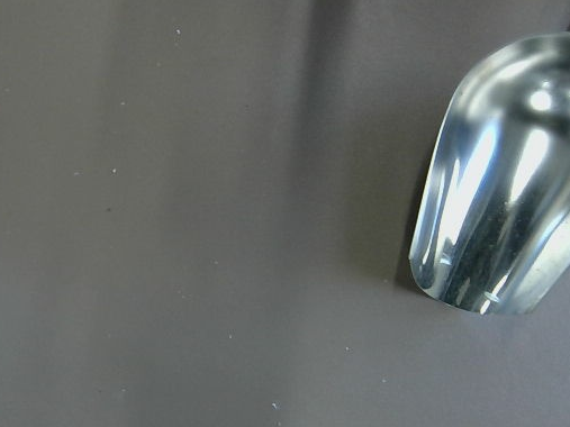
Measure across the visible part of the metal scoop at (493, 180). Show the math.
Actual size ≈ 13.7 cm
Opposite edges: (493, 54), (493, 312)
Size in pixels = 312 − 54 = 258 px
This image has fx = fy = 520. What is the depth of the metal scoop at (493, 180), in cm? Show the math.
Depth = focal length × actual size / size in pixels = 520 × 13.7 / 258 = 27.6 cm
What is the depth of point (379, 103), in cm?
30.9
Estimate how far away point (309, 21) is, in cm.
31.8
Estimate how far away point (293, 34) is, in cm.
31.8
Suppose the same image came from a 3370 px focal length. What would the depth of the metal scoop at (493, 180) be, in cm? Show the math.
Depth = focal length × actual size / size in pixels = 3370 × 13.7 / 258 = 178.9 cm
